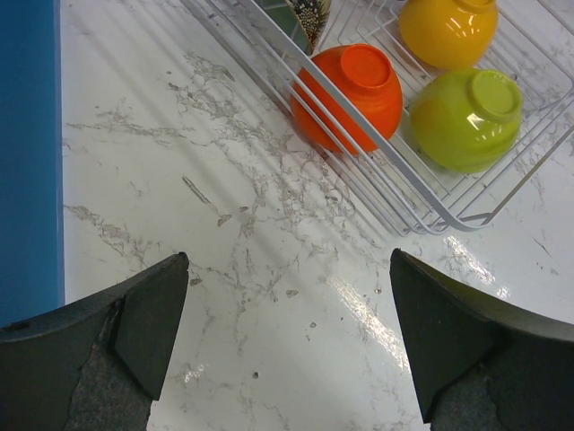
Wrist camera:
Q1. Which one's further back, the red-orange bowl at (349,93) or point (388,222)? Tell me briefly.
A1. I think point (388,222).

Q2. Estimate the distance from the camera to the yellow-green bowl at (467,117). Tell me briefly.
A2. 31.9 cm.

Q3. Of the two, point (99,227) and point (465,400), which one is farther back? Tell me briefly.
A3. Point (99,227) is more distant.

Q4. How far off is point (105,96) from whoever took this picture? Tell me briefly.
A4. About 34.6 cm.

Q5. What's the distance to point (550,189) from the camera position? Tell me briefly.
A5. Around 40.1 cm.

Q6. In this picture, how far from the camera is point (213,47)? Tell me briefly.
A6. It's roughly 38.5 cm from the lens.

